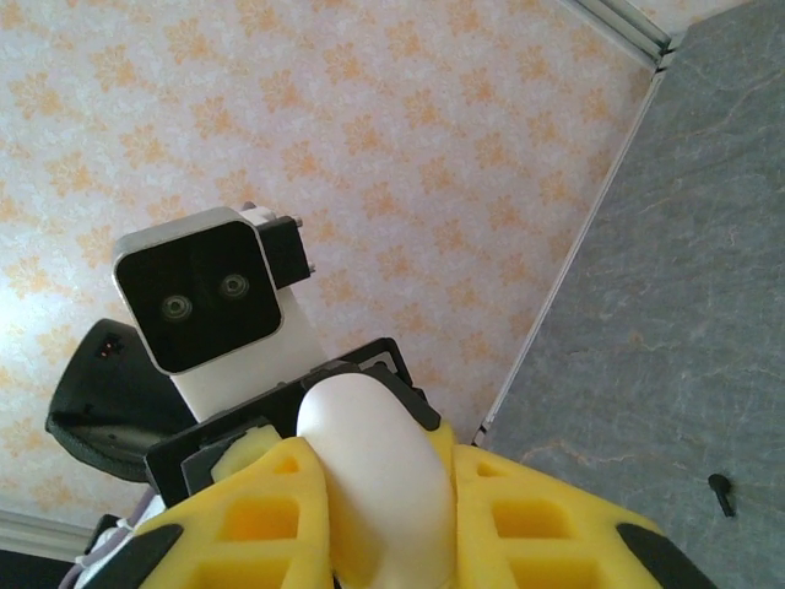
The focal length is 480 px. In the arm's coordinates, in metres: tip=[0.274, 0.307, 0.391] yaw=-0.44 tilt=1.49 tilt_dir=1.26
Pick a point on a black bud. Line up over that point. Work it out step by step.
Black bud: pixel (724, 493)
Where the gripper would land: (399, 470)
Gap right in the image ≈ -0.101 m, after correcting for the viewing angle (in raw pixels, the point is right of the landing spot)
Gap up in the image ≈ 0.165 m, after correcting for the viewing angle (in raw pixels, the point is below the landing spot)
Image right, in the arm's axes = (cos(yaw), sin(yaw)) = (cos(-0.44), sin(-0.44)) = (0.905, -0.426)
Image up, in the arm's axes = (-sin(yaw), cos(yaw)) = (0.426, 0.905)
Move = gap right × image right + gap up × image up = -0.101 × (0.905, -0.426) + 0.165 × (0.426, 0.905) = (-0.021, 0.192) m
Target = tip + move = (0.274, 0.307) + (-0.021, 0.192) = (0.253, 0.499) m
Length of the move = √((-0.021)² + 0.192²) = 0.193 m
Already lined up (within 0.02 m)? 0.193 ≥ 0.02, so no
